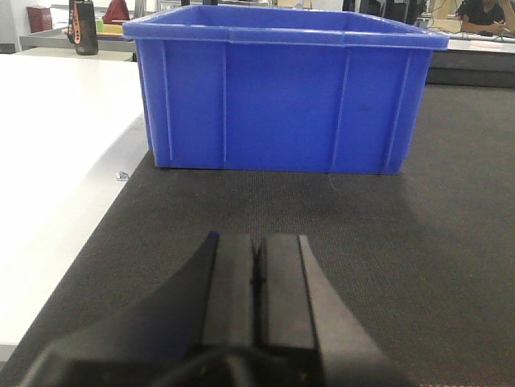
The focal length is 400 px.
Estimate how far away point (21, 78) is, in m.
1.009
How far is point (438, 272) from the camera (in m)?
0.335
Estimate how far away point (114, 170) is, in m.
0.533
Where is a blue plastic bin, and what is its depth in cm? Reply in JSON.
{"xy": [251, 88], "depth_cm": 45.3}
